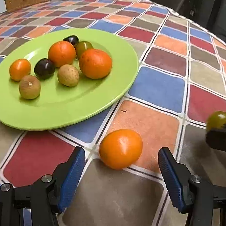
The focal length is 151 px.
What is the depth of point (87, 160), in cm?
12.8
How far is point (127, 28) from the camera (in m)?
0.315
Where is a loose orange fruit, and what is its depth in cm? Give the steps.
Location: (121, 152)
Edges: (101, 160), (140, 136)
Apparent size = sqrt((140 - 101)^2 + (160 - 136)^2) = 46 px
Actual size ≈ 3.7 cm
Distance = focal length * actual size / apparent size = 151 * 3.7 / 46 = 12.1 cm
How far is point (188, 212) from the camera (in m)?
0.061
